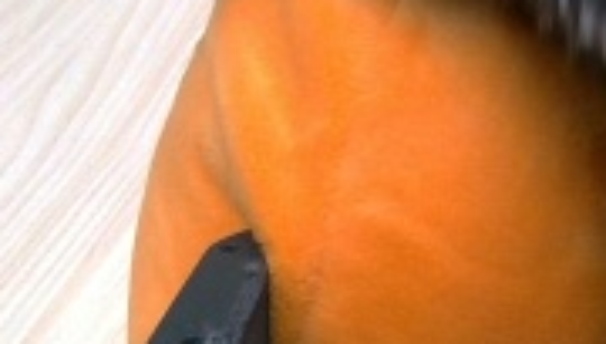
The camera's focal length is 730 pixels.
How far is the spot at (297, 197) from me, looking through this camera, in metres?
roughly 0.081 m
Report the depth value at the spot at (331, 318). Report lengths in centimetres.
roughly 8.0 cm
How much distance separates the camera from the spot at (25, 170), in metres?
roughly 0.311 m
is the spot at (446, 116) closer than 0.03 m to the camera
no
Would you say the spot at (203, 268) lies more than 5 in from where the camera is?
no
